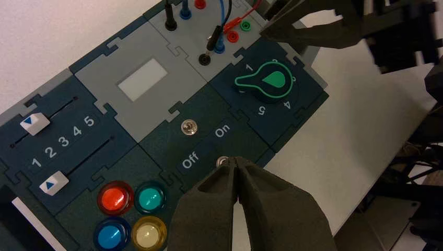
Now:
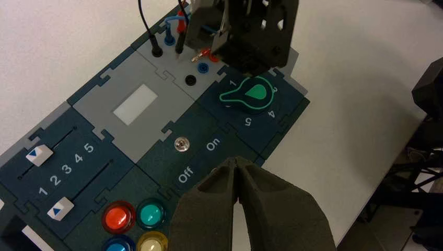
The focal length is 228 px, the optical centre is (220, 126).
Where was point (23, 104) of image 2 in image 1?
[21, 67]
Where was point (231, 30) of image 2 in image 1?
moved
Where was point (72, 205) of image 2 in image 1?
[66, 180]
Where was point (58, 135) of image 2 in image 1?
[56, 104]
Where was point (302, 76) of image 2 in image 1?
[323, 69]
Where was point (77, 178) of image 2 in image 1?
[74, 152]
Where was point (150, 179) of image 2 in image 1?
[152, 161]
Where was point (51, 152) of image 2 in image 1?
[48, 122]
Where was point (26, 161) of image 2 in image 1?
[20, 129]
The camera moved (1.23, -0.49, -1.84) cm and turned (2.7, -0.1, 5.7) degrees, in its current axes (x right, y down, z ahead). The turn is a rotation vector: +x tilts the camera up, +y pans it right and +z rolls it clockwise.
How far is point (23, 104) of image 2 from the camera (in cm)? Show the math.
In image 1: (21, 67)
Lens distortion: small
Without the rotation = (21, 67) rotated by (-2.7, 0.1, -5.7) degrees = (19, 98)
Parallax in y = 98 − 104 = -6 px, too small to triangulate
Estimated depth ≈ 25.2 cm
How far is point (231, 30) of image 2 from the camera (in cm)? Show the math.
In image 1: it moved, so can't triangulate
Estimated depth ≈ 13.4 cm
